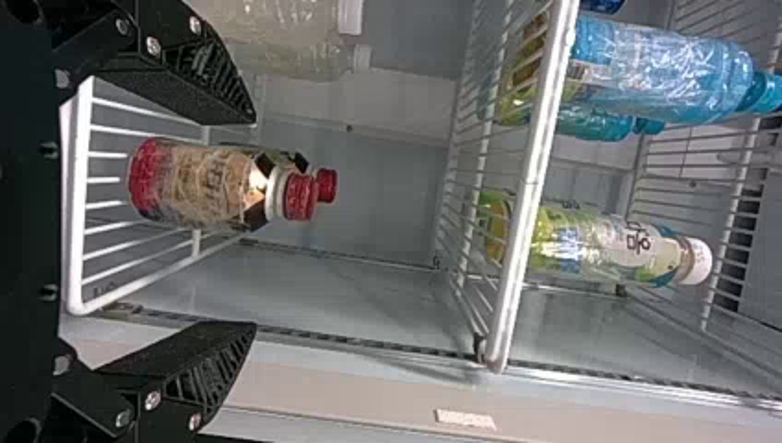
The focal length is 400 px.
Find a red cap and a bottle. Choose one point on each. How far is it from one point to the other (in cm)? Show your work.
Red cap: at (299, 198), depth ≈ 31.0 cm
Bottle: at (220, 189), depth ≈ 29.2 cm
Offset across the image ≈ 5.4 cm
Depth offset = 31.0 − 29.2 = 1.8 cm
Total distance = √(offset across the image² + depth offset²) = √(5.4² + 1.8²) = 5.7 cm
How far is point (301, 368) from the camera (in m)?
0.268
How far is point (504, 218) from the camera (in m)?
0.294
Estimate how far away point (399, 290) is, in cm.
46.5
